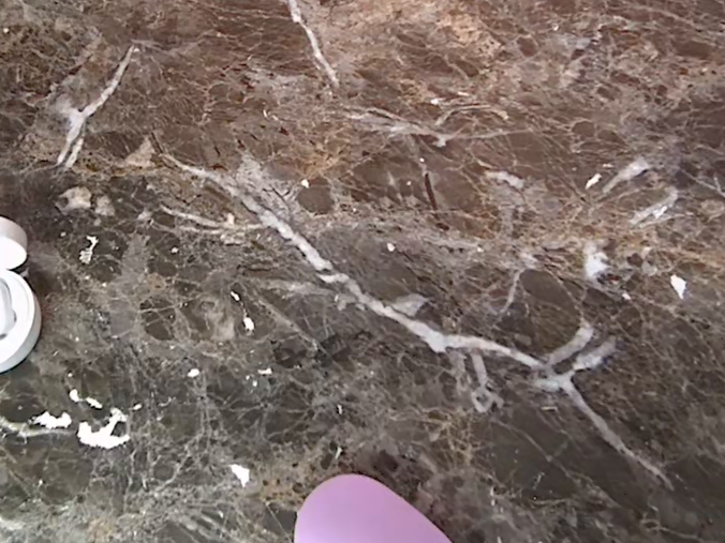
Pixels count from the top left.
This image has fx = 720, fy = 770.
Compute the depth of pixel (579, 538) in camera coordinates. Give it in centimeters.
Estimated at 27.8 cm.

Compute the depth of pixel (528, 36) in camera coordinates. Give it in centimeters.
Estimated at 34.9 cm.

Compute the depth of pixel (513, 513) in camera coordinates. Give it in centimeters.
Estimated at 28.0 cm.

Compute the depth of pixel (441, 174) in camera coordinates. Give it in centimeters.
Estimated at 32.4 cm.

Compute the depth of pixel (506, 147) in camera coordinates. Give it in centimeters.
Estimated at 32.9 cm.

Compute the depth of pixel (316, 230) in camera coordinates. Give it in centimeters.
Estimated at 31.4 cm.

